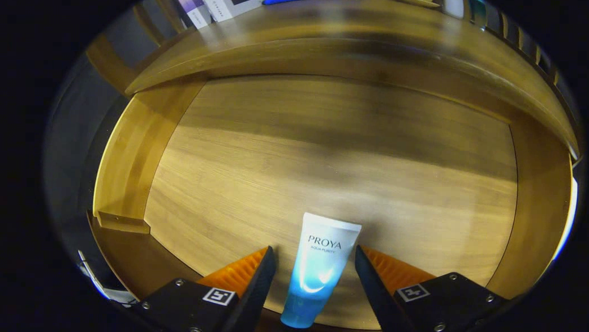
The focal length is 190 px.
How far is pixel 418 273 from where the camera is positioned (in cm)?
7.3

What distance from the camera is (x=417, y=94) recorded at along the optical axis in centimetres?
16.7

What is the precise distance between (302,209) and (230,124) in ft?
0.470

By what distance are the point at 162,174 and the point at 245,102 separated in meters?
0.165

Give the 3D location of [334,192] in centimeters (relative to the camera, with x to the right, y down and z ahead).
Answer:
(3.3, 2.6, 15.3)

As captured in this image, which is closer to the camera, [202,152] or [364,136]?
[364,136]

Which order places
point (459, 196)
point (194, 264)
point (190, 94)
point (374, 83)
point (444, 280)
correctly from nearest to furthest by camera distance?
point (444, 280) < point (459, 196) < point (194, 264) < point (374, 83) < point (190, 94)

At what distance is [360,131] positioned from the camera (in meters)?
0.168

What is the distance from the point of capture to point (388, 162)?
0.150 meters

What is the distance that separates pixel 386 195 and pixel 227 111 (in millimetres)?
217

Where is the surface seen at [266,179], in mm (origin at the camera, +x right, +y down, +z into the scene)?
(-27, 15, 173)

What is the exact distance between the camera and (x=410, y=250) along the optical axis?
0.387ft

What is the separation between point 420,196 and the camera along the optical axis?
0.432 feet

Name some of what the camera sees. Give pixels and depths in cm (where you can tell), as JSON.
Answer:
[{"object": "saucer", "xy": [413, 0]}, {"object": "white-to-blue tube", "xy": [317, 269]}, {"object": "pulled-out drawer", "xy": [340, 152], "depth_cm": 16.5}]

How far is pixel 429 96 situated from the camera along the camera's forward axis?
0.534ft

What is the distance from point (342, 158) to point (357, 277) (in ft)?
0.403

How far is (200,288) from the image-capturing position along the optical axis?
6.7cm

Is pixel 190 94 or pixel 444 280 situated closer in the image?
pixel 444 280
